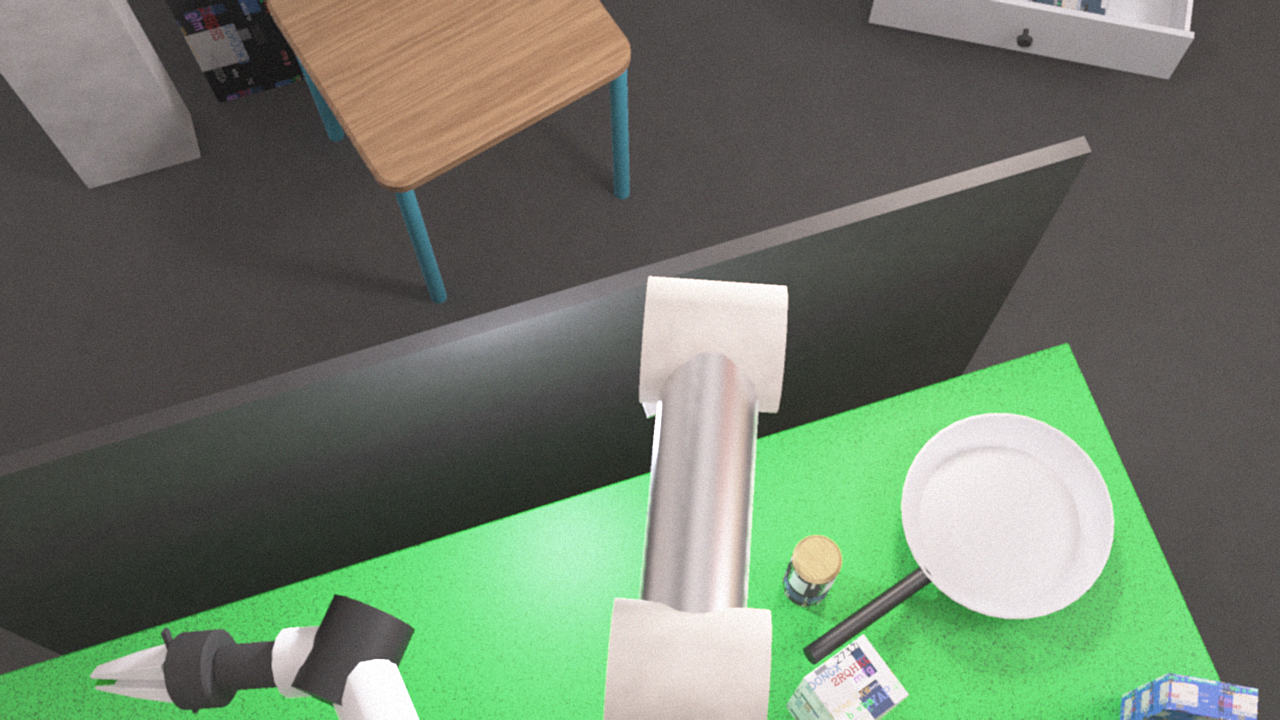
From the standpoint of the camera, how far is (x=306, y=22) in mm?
2315

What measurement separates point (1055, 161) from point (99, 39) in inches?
59.42

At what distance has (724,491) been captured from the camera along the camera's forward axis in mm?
1128

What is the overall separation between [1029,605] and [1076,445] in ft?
0.634

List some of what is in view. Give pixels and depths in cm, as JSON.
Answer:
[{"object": "pan", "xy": [996, 524], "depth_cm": 174.7}]

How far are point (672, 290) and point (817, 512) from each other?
2.045 feet

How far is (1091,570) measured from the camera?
5.566 feet

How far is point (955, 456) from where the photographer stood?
5.827ft

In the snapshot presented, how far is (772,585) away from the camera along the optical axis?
68.01 inches

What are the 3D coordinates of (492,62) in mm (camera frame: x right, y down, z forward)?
(-224, -452, 2290)

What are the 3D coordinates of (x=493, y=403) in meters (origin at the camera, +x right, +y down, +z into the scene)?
(-0.172, 0.051, 1.768)

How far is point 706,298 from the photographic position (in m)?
1.203

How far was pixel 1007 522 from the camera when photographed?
174.8 centimetres

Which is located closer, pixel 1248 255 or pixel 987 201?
pixel 987 201

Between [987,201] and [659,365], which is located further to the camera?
[987,201]

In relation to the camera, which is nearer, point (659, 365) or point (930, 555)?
point (659, 365)

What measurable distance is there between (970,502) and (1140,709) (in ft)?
0.969

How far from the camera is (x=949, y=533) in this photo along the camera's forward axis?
1.744 m
